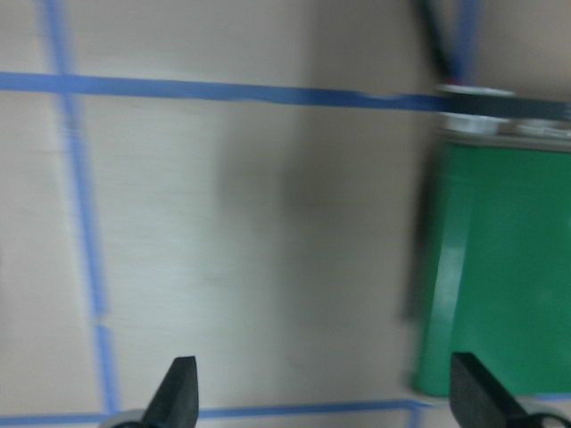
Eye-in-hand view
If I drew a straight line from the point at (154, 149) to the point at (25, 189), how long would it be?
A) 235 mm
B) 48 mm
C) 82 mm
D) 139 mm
C
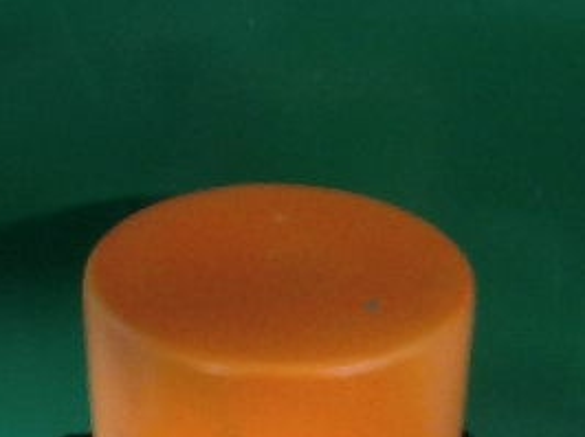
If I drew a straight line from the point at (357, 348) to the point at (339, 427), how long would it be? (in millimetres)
8 mm
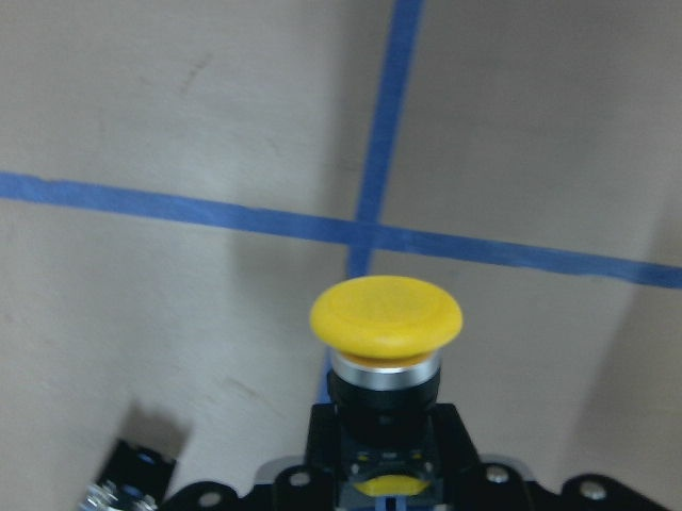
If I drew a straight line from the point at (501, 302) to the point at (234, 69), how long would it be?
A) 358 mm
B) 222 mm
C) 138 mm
C
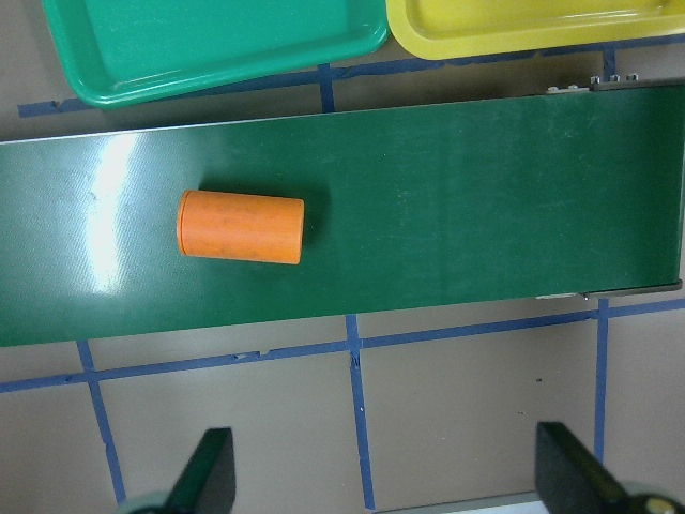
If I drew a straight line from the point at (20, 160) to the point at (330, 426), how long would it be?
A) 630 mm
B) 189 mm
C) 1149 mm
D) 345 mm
D
